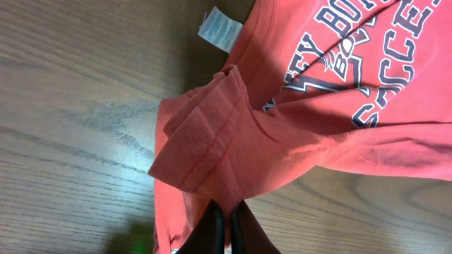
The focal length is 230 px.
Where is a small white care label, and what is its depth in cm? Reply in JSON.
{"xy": [220, 28], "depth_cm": 23.7}
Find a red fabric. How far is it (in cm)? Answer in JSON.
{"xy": [336, 106], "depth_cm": 26.4}
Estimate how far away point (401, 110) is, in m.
0.287
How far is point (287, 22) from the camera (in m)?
0.240
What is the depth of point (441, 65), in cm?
29.1
